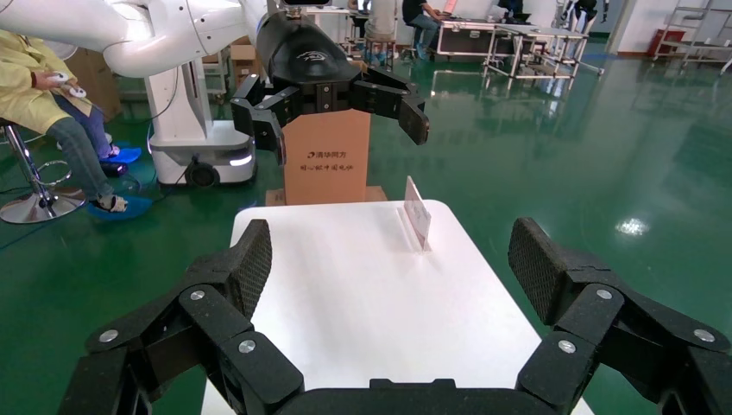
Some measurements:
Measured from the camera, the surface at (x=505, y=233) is 6.4 feet away.
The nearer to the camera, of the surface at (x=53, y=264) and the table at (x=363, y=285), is the table at (x=363, y=285).
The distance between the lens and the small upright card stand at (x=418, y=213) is 2.9 feet.
